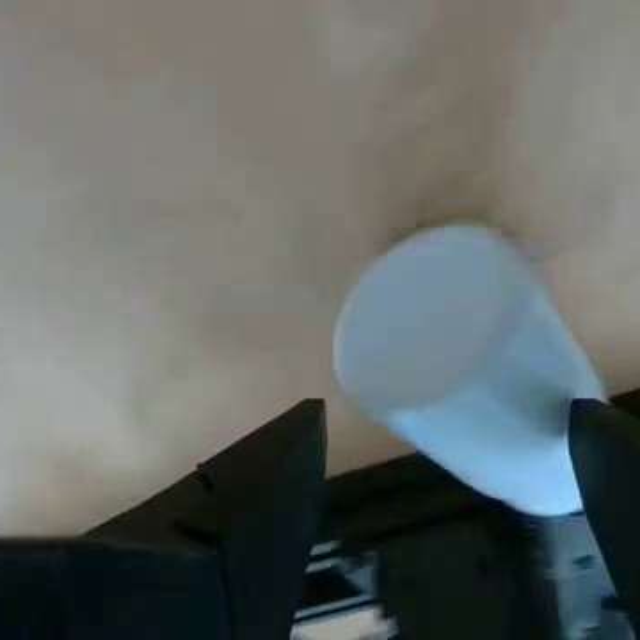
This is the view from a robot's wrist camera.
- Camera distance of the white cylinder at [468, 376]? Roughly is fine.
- Around 4 inches
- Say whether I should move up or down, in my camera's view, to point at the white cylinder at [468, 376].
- Up
